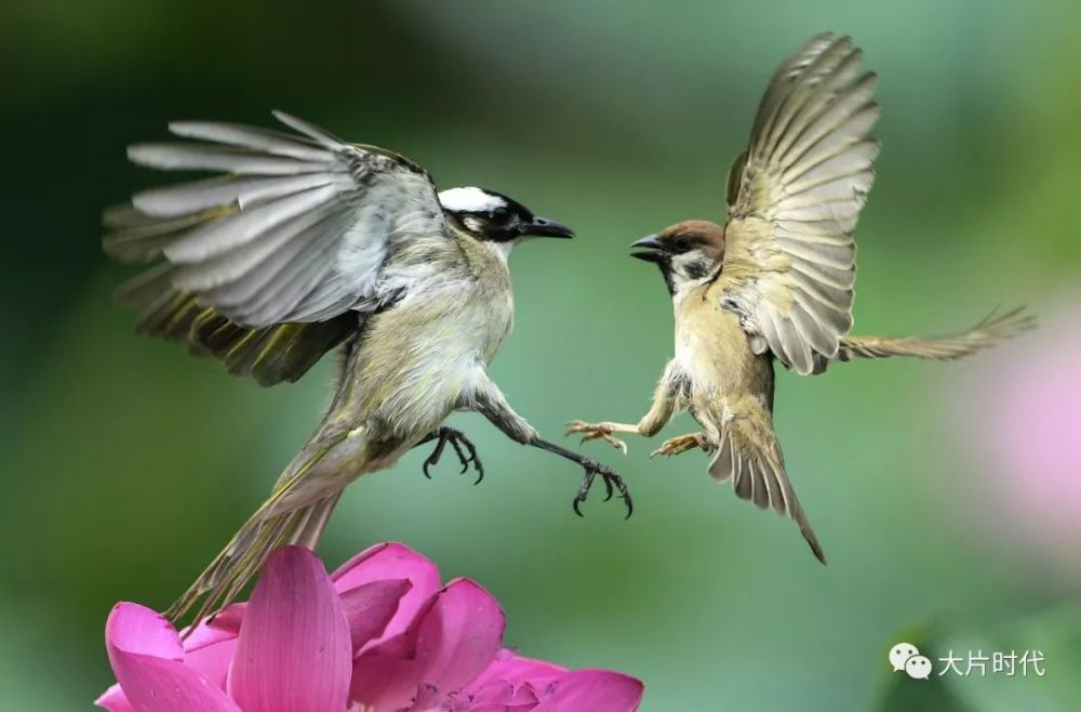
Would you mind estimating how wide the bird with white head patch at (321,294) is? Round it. approximately 18 cm
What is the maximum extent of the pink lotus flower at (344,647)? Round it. approximately 16 cm
